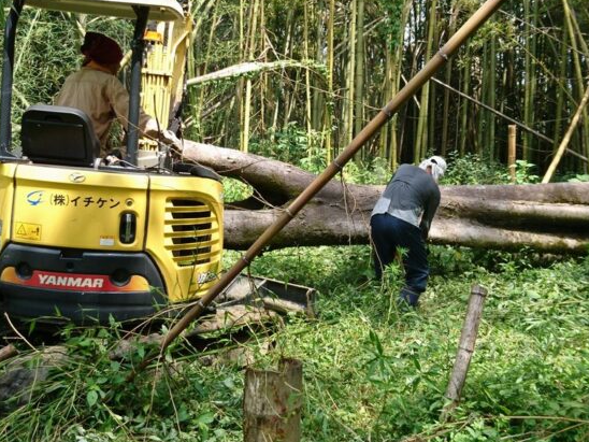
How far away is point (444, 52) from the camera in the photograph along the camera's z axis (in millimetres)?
2344

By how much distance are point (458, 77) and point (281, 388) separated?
14321mm

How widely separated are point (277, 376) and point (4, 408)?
195cm

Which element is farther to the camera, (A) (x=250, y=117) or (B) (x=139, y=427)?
(A) (x=250, y=117)

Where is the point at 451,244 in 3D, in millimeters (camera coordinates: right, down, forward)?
(1586, 237, 7395)

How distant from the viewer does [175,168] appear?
15.5 feet

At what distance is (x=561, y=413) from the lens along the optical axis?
3499 millimetres

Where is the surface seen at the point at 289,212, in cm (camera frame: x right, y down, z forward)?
(-2, -3, 268)

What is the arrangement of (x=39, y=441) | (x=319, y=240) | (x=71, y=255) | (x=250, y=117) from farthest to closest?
(x=250, y=117) → (x=319, y=240) → (x=71, y=255) → (x=39, y=441)

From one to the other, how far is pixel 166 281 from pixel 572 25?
358 inches

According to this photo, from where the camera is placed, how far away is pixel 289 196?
23.7 feet

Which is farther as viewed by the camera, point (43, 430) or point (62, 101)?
point (62, 101)

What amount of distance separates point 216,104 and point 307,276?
7.42 metres

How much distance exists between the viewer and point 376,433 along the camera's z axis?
3485 mm

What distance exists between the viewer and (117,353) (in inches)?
145

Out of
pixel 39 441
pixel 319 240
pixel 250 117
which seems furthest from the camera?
pixel 250 117

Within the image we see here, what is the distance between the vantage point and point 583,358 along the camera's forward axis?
13.8ft

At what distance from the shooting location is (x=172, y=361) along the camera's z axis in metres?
3.65

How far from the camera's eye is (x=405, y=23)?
43.4 ft

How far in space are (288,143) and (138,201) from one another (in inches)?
346

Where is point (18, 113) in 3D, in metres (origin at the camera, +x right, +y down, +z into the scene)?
(-3.64, -1.42, 9.67)

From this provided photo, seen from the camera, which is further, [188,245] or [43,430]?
[188,245]

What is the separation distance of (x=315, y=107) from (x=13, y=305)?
1178cm
